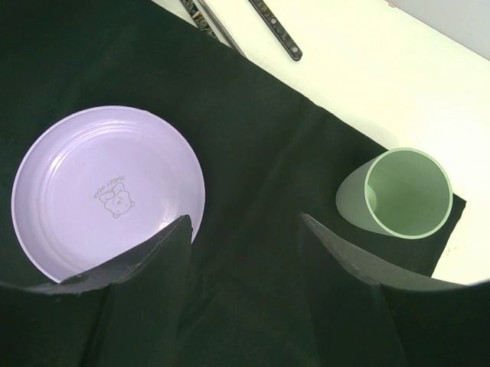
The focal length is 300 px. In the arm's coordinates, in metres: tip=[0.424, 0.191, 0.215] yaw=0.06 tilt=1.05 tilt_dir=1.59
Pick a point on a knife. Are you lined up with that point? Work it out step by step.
Knife: at (271, 18)
Going straight down, the gripper lands at: (233, 230)
Gap right in the image ≈ 0.046 m
Gap up in the image ≈ 0.263 m
Image right, in the arm's axes = (cos(yaw), sin(yaw)) = (cos(0.06), sin(0.06)) = (0.998, 0.060)
Image up, in the arm's axes = (-sin(yaw), cos(yaw)) = (-0.060, 0.998)
Move = gap right × image right + gap up × image up = 0.046 × (0.998, 0.060) + 0.263 × (-0.060, 0.998) = (0.030, 0.265) m
New position = tip + move = (0.424, 0.191) + (0.030, 0.265) = (0.454, 0.456) m
Distance to move = √(0.030² + 0.265²) = 0.267 m
Lined up (within 0.02 m)? 0.267 ≥ 0.02, so no
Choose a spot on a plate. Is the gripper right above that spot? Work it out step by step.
Plate: at (109, 176)
Going straight down, the gripper lands at: (233, 230)
Gap right in the image ≈ -0.139 m
Gap up in the image ≈ 0.059 m
Image right, in the arm's axes = (cos(yaw), sin(yaw)) = (cos(0.06), sin(0.06)) = (0.998, 0.060)
Image up, in the arm's axes = (-sin(yaw), cos(yaw)) = (-0.060, 0.998)
Move = gap right × image right + gap up × image up = -0.139 × (0.998, 0.060) + 0.059 × (-0.060, 0.998) = (-0.142, 0.051) m
New position = tip + move = (0.424, 0.191) + (-0.142, 0.051) = (0.282, 0.242) m
Distance to move = √((-0.142)² + 0.051²) = 0.151 m
Lined up (within 0.02 m)? 0.151 ≥ 0.02, so no
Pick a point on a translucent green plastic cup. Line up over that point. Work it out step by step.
Translucent green plastic cup: at (396, 195)
Going straight down, the gripper lands at: (233, 230)
Gap right in the image ≈ 0.176 m
Gap up in the image ≈ 0.037 m
Image right, in the arm's axes = (cos(yaw), sin(yaw)) = (cos(0.06), sin(0.06)) = (0.998, 0.060)
Image up, in the arm's axes = (-sin(yaw), cos(yaw)) = (-0.060, 0.998)
Move = gap right × image right + gap up × image up = 0.176 × (0.998, 0.060) + 0.037 × (-0.060, 0.998) = (0.173, 0.047) m
New position = tip + move = (0.424, 0.191) + (0.173, 0.047) = (0.597, 0.238) m
Distance to move = √(0.173² + 0.047²) = 0.179 m
Lined up before moving (within 0.02 m)? 0.179 ≥ 0.02, so no
